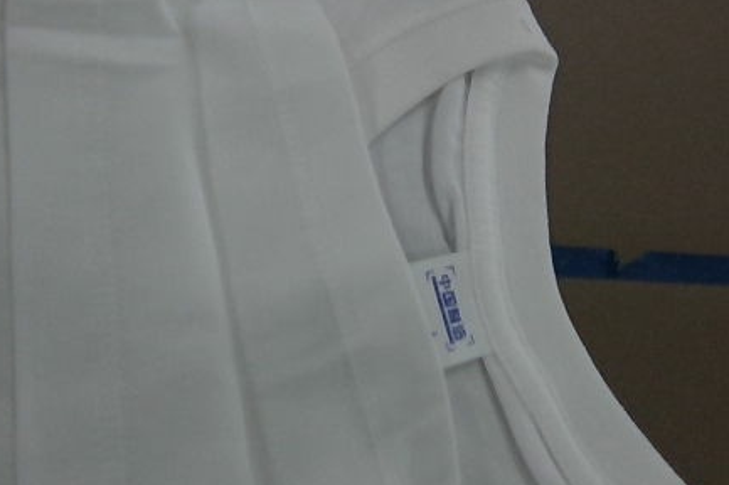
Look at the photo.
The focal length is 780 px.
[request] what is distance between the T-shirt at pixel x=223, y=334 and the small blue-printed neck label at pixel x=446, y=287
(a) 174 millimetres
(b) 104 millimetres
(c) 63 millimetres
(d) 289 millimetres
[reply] c
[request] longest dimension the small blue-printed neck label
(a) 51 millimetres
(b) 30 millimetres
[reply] b
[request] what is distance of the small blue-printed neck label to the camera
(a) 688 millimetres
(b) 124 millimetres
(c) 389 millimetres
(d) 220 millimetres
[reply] d
